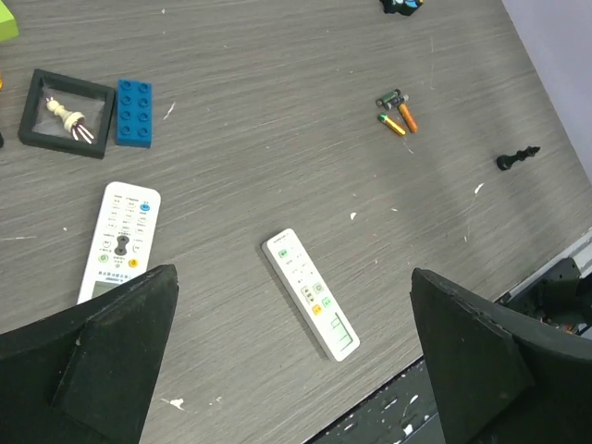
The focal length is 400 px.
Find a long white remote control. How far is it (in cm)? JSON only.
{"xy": [284, 250], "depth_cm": 42.3}
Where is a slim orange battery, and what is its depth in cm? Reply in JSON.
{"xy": [385, 119], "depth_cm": 54.3}
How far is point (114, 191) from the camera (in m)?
0.364
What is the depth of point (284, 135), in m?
0.479
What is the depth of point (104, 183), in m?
0.383
